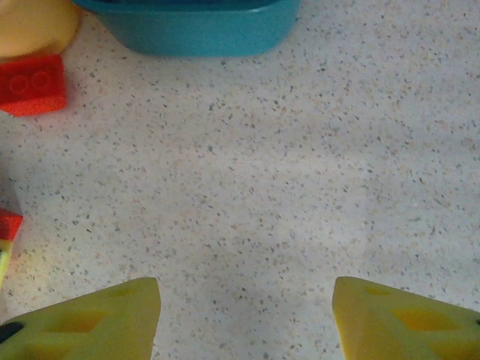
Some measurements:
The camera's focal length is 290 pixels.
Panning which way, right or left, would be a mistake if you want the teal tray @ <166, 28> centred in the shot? right
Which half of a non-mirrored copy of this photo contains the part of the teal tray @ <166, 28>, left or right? left
